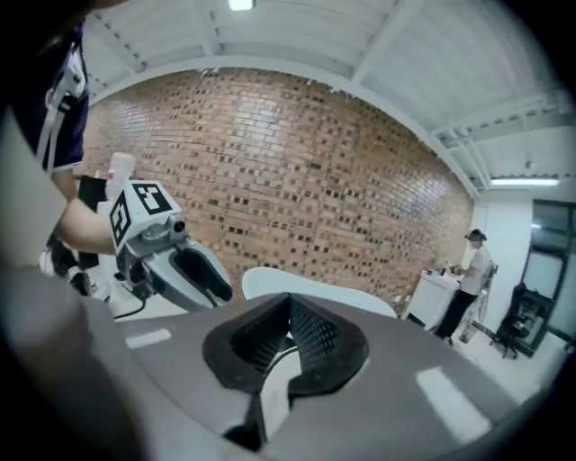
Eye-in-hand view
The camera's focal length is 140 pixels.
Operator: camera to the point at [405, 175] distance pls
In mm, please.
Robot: 1143 millimeters
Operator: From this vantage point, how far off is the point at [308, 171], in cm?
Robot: 104.4 centimeters
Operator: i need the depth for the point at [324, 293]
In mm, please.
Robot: 1118 millimeters
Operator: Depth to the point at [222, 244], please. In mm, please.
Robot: 1045 millimeters
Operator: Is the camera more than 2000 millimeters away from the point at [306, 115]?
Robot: No
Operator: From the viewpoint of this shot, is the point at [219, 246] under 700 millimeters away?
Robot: No
